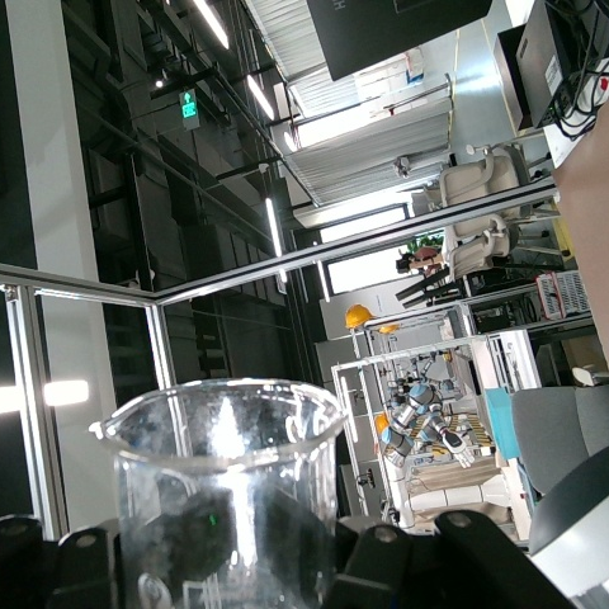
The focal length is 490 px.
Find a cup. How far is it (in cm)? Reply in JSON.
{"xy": [225, 462], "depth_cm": 9.2}
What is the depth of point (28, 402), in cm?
100.7
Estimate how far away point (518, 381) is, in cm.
244.5
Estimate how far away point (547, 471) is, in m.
2.022
